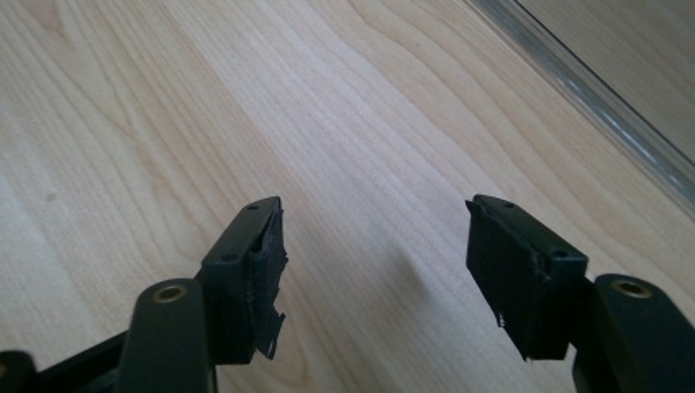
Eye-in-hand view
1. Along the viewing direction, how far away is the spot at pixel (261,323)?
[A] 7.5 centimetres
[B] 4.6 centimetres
[A] 7.5 centimetres
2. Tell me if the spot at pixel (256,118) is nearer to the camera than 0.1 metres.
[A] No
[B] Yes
[A] No
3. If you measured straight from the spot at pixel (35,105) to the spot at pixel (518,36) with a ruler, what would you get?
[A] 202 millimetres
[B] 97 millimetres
[A] 202 millimetres
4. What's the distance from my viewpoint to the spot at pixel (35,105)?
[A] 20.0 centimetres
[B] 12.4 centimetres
[B] 12.4 centimetres
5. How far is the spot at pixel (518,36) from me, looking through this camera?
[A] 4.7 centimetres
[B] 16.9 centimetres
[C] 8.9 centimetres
[B] 16.9 centimetres
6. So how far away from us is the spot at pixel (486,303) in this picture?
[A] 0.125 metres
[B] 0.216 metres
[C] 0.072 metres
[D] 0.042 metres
[A] 0.125 metres
